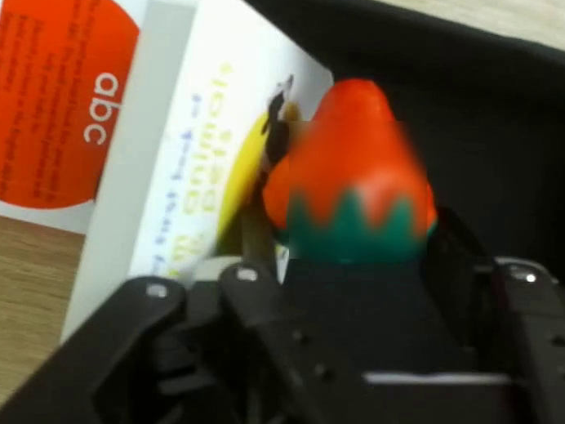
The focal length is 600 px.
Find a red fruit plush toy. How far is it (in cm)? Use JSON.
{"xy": [362, 162], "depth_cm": 14.3}
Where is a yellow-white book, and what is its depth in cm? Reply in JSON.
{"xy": [174, 147], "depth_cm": 12.0}
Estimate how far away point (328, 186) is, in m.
0.142
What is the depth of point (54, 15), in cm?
19.5
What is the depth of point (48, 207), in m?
0.206
